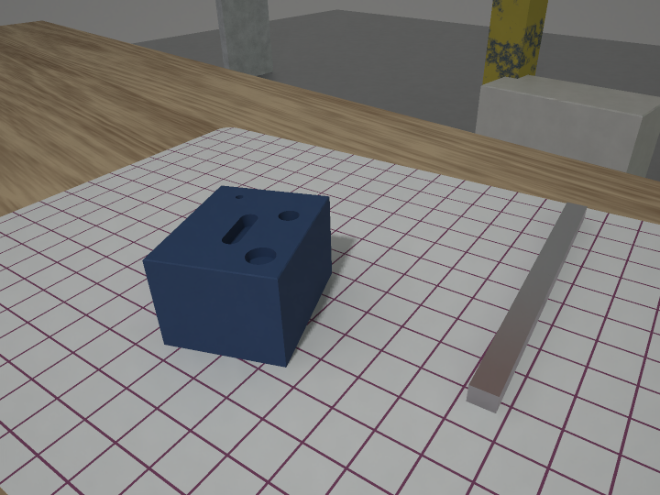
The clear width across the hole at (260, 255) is 14 mm.
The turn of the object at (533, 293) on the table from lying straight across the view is 58°.
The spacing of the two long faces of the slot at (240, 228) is 9 mm.
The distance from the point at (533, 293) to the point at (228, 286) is 151 mm.
